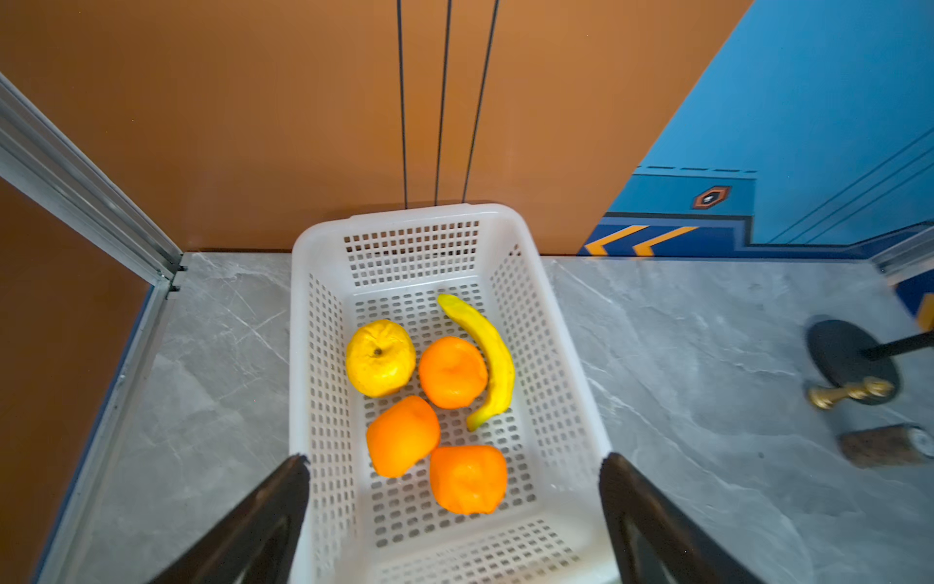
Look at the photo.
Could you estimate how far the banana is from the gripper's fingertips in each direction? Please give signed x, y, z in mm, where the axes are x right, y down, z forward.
(6, -20, 316)
